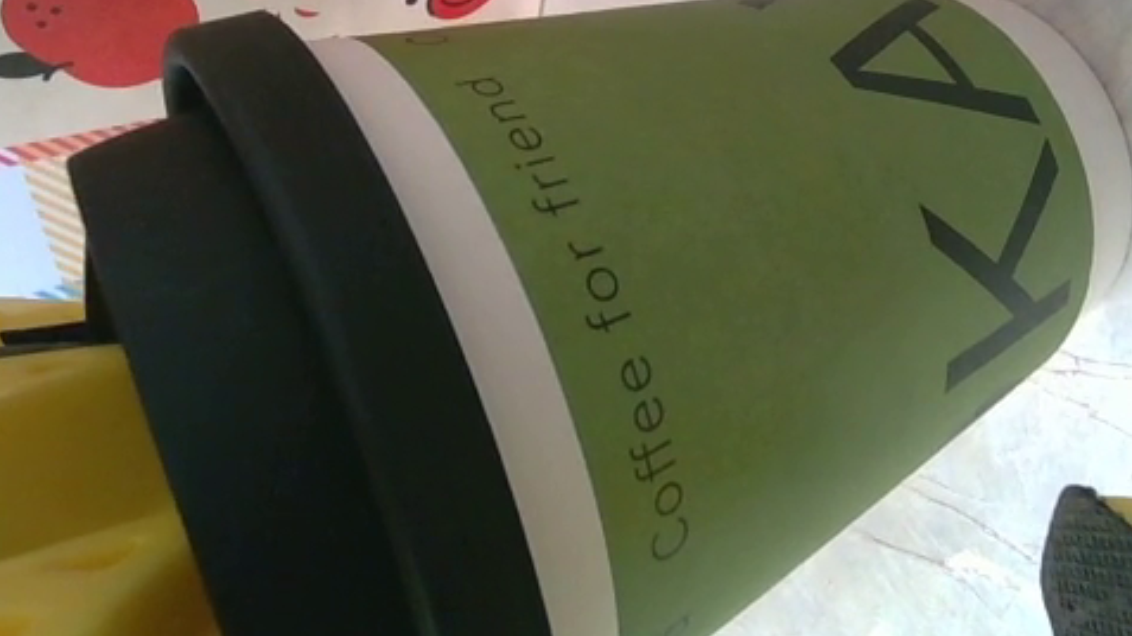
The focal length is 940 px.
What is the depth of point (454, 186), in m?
0.074
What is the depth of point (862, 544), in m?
0.209
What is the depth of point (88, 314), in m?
0.119
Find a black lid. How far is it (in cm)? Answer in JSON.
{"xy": [264, 288], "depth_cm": 6.9}
